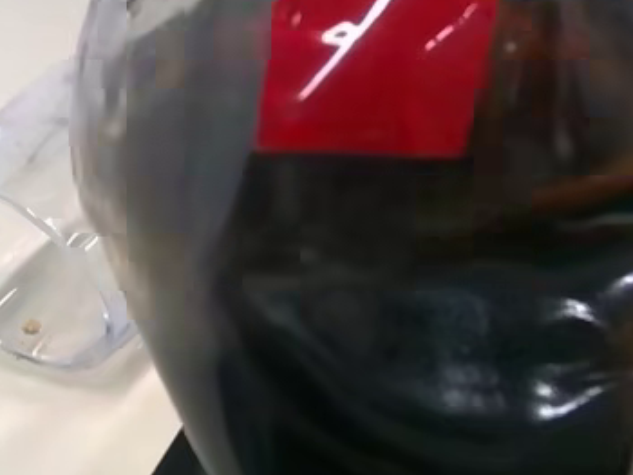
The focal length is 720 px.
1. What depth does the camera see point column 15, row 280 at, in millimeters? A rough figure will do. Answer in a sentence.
The z-distance from the camera to point column 15, row 280 is 230 millimetres.
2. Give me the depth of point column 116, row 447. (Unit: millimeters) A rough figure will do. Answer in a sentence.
From the viewpoint of this photo, point column 116, row 447 is 180 millimetres away.
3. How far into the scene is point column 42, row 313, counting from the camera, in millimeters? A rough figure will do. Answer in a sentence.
The picture puts point column 42, row 313 at a depth of 223 millimetres.
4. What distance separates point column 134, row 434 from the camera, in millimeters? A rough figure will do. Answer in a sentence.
The range from the camera to point column 134, row 434 is 184 millimetres.
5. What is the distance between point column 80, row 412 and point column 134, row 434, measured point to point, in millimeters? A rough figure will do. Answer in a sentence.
Going straight from point column 80, row 412 to point column 134, row 434 covers 20 millimetres.
